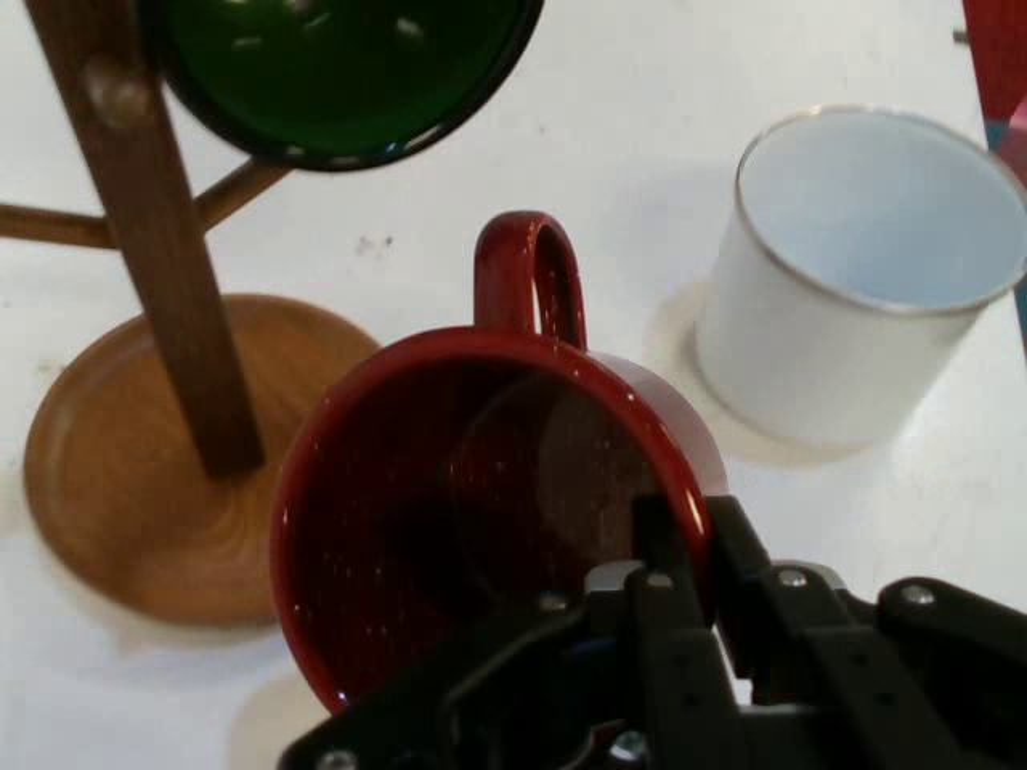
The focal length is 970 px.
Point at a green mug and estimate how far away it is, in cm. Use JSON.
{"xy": [336, 63], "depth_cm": 22.7}
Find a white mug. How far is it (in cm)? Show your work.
Pixel: (867, 271)
Opposite edges: (817, 444), (911, 114)
Size in pixels = sqrt((911 - 817)^2 + (444 - 114)^2) = 343 px
Physical size: about 13.3 cm
Distance from the camera = focal length * physical size / size in pixels = 970 * 13.3 / 343 = 37.6 cm
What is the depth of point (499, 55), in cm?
22.6
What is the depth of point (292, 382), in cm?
40.9
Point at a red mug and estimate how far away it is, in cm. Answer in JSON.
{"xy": [482, 480], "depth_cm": 24.6}
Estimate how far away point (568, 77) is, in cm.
54.4
